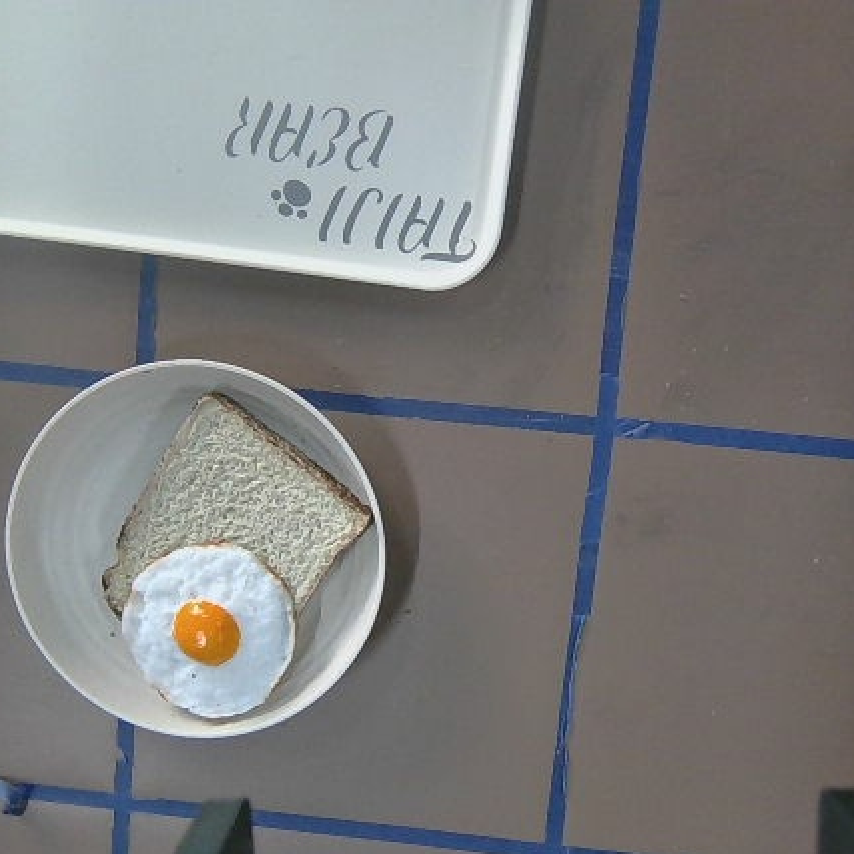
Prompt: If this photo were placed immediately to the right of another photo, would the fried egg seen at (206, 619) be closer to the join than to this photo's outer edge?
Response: yes

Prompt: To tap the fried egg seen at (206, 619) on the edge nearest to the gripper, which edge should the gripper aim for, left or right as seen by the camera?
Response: right

